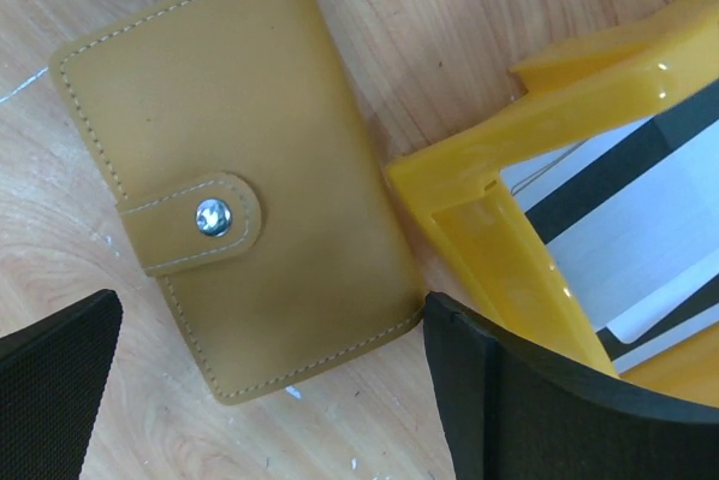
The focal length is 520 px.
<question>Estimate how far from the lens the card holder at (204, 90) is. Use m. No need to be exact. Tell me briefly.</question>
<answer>The distance from the camera to the card holder at (204, 90) is 0.12 m.</answer>
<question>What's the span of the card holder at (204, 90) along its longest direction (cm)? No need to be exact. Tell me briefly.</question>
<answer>Measured along its longest side, the card holder at (204, 90) is about 10 cm.</answer>
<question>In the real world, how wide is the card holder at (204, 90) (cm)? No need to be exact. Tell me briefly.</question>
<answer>From the image, the width of the card holder at (204, 90) is estimated at 7 cm.</answer>
